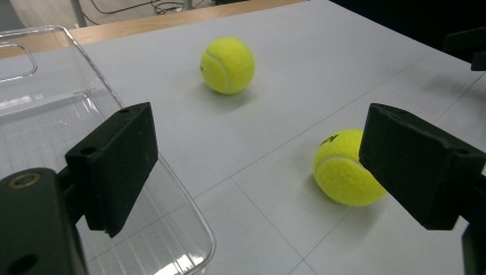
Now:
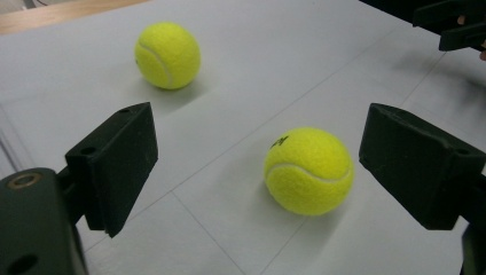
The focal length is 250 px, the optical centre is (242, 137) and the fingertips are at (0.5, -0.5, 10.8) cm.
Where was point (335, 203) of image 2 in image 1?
[379, 193]
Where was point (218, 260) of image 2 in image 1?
[272, 237]
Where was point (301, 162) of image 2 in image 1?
[351, 154]
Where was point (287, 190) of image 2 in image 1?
[337, 179]
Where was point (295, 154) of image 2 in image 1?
[346, 148]
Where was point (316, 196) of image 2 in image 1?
[364, 185]
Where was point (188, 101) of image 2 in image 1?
[240, 105]
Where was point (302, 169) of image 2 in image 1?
[352, 160]
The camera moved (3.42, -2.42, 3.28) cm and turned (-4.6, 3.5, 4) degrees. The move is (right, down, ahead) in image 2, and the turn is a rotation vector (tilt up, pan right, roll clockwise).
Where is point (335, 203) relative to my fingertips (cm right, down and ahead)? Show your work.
Match in image 1: (379, 193)
Lens distortion: small
Without the rotation = (379, 193) rotated by (4.6, -3.5, -4) degrees = (361, 162)
Shift in y = 162 - 203 = -41 px
Pixels from centre = 162 - 137 = 25 px
Depth = (focal length · move down - pixels from centre · move ahead) / shift = (250 · (-2.42) - 25 · 3.28) / (-41) = (-605 - 82) / (-41) = -687 / (-41) = 16.8 cm
Right of the camera = (x - centre x) · depth / focal length = (335 - 242) · 16.8 / 250 = 6.2 cm
Down from the camera = (y - centre y) · depth / focal length = (203 - 137) · 16.8 / 250 = 4.4 cm
Offset = (right, down, depth) - fingertips = (6.2, 4.4, 16.8) - (0.5, -0.5, 10.8) = (5.7, 4.9, 6.0) cm
Would closing now pinch that exact spot? no
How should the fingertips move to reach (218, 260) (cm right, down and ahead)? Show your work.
Match in image 1: (272, 237)
Lens distortion: small
Without the rotation = (272, 237) rotated by (4.6, -3.5, -4) degrees = (262, 212)
Shift in y = 212 - 260 = -48 px
Pixels from centre = 212 - 137 = 75 px
Depth = (focal length · move down - pixels from centre · move ahead) / shift = (250 · (-2.42) - 75 · 3.28) / (-48) = (-605 - 246) / (-48) = -851 / (-48) = 17.7 cm
Right of the camera = (x - centre x) · depth / focal length = (218 - 242) · 17.7 / 250 = -1.7 cm
Down from the camera = (y - centre y) · depth / focal length = (260 - 137) · 17.7 / 250 = 8.7 cm
Offset = (right, down, depth) - fingertips = (-1.7, 8.7, 17.7) - (0.5, -0.5, 10.8) = (-2.2, 9.2, 6.9) cm
Would closing now pinch that exact spot? no
